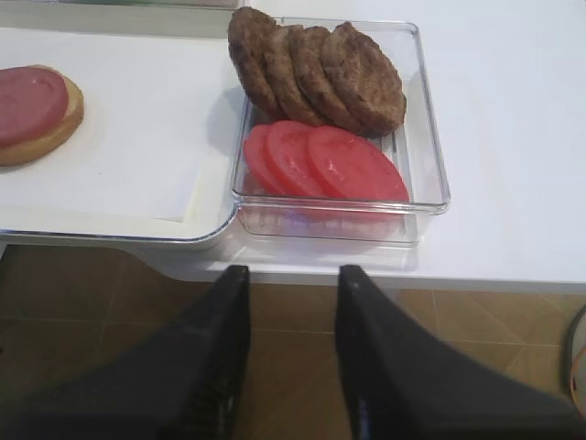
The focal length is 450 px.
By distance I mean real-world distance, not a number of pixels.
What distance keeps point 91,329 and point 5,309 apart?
222 millimetres

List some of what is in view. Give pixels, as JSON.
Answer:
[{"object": "clear tub", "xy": [430, 156]}]

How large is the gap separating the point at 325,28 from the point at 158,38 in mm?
173

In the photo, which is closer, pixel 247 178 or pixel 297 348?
pixel 247 178

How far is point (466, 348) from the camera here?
3.484ft

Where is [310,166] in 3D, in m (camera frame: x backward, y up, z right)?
(-0.289, 0.026, 0.010)

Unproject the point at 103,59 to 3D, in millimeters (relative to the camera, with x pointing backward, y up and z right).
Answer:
(-413, 135, -175)

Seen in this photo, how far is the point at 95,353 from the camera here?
1019 millimetres

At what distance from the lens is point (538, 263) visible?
30.4cm

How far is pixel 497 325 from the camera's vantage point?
1.10m

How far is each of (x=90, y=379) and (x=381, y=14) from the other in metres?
0.48

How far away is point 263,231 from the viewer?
12.09 inches

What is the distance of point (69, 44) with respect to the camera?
424mm

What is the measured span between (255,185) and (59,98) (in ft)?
0.58

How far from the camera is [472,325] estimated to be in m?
1.09

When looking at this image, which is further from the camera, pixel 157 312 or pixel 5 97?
pixel 157 312

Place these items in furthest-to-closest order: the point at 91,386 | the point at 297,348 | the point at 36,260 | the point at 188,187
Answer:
1. the point at 36,260
2. the point at 297,348
3. the point at 188,187
4. the point at 91,386

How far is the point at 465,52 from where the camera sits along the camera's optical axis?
43.6 cm
